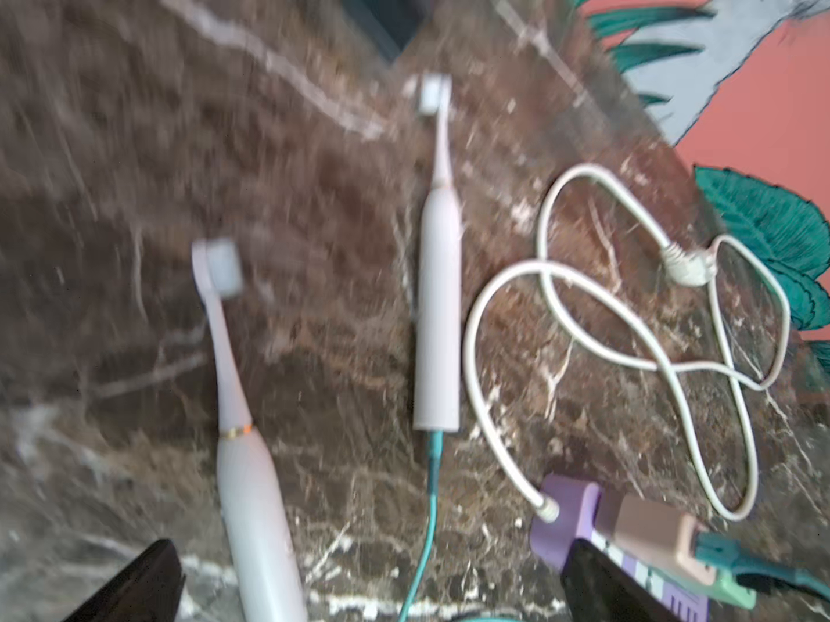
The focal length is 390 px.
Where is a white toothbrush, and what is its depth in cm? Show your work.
Position in the image: (252, 509)
Edge pixels: (218, 477), (273, 466)
Size in the image = sqrt((273 - 218)^2 + (477 - 466)^2) = 56 px
Actual size ≈ 2.3 cm
Distance = focal length * actual size / size in the image = 390 * 2.3 / 56 = 16.0 cm
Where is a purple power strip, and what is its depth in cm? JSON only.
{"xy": [578, 495], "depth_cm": 24.1}
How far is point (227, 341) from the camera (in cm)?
17.6
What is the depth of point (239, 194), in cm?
19.2
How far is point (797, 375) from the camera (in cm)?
52.9
